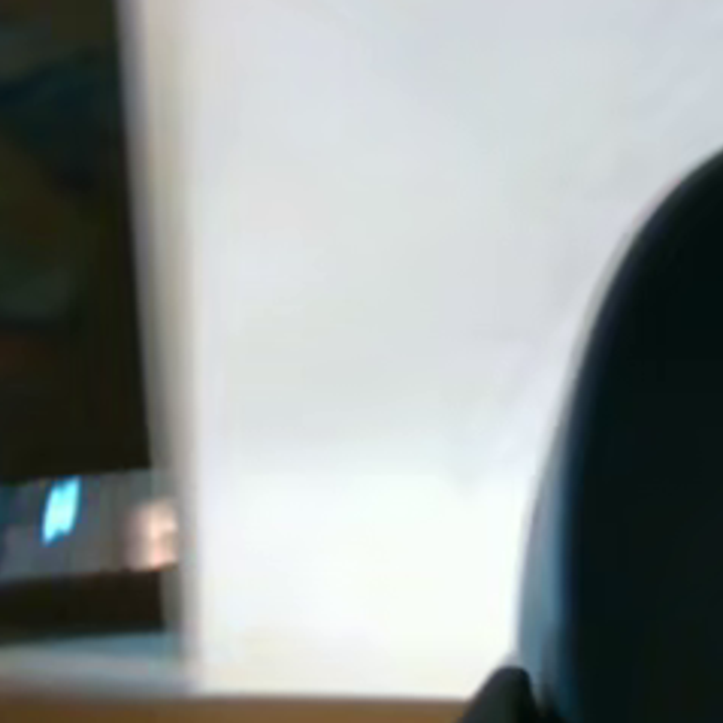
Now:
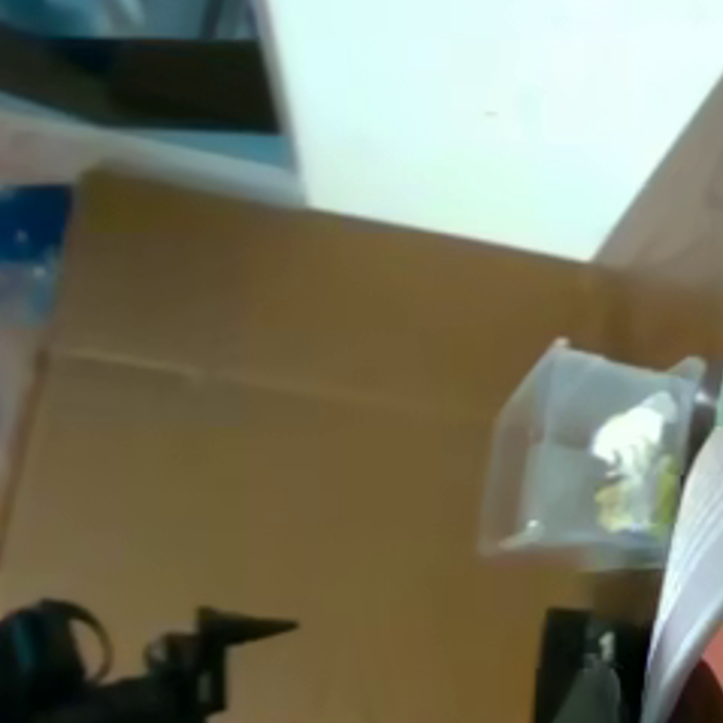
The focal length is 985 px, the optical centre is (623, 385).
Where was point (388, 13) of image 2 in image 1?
[301, 543]
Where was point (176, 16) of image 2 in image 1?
[82, 554]
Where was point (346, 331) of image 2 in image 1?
out of view
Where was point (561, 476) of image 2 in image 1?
out of view
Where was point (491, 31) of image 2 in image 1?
[393, 545]
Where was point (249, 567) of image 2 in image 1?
out of view
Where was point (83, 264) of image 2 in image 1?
out of view
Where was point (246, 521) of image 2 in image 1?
out of view
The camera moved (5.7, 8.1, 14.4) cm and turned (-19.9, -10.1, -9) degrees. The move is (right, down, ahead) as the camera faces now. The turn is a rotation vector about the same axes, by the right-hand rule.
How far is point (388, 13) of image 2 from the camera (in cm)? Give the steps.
In image 1: (301, 543)
Lens distortion: small
Without the rotation = (301, 543) rotated by (19.9, 10.1, 9) degrees = (489, 161)
Disparity in y = 161 - 13 = 148 px
Pixels from centre = 161 - 385 = -224 px
Depth = (focal length * move down - pixels from centre * move ahead) / disparity = (985 * 8.1 - (-224) * 14.4) / 148 = (7978.5 - (-3225.6)) / 148 = 11204.1 / 148 = 75.7 cm
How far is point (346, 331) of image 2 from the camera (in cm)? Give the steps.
In image 1: out of view, so can't triangulate
Estimated depth: about 117.2 cm
